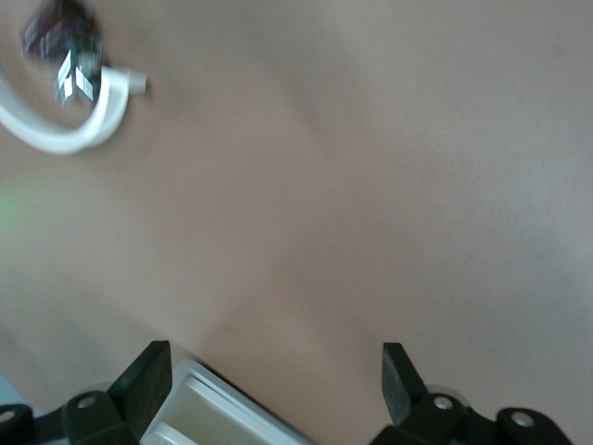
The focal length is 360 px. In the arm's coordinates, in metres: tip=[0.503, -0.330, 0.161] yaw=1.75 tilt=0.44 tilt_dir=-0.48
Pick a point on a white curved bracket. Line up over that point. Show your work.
White curved bracket: pixel (56, 139)
Where the gripper would land: (340, 219)
Error right in the picture ≈ -0.272 m
Error up in the picture ≈ 0.063 m
Picture right, in the arm's axes = (cos(yaw), sin(yaw)) = (cos(1.75), sin(1.75)) = (-0.178, 0.984)
Picture up, in the arm's axes = (-sin(yaw), cos(yaw)) = (-0.984, -0.178)
Move = error right × picture right + error up × picture up = -0.272 × (-0.178, 0.984) + 0.063 × (-0.984, -0.178) = (-0.014, -0.279) m
New position = tip + move = (0.503, -0.330) + (-0.014, -0.279) = (0.489, -0.609) m
Length of the move = √((-0.014)² + (-0.279)²) = 0.279 m
Already lined up (within 0.02 m)? 0.279 ≥ 0.02, so no
